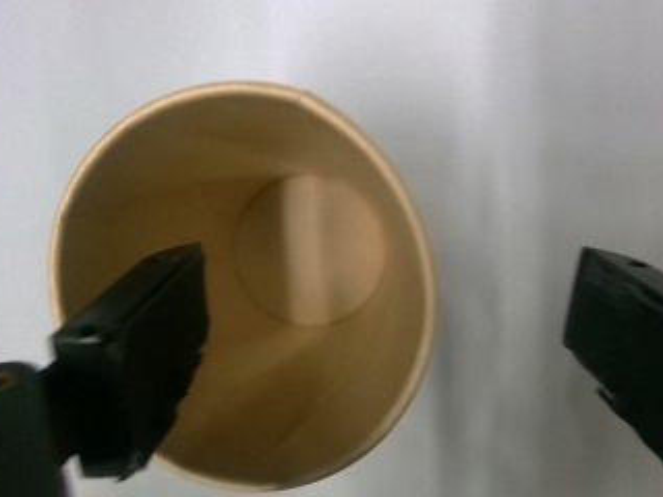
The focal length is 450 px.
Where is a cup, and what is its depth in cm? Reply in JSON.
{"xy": [245, 280], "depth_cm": 16.1}
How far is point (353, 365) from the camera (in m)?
0.118
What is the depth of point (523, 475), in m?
0.162
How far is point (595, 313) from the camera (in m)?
0.081
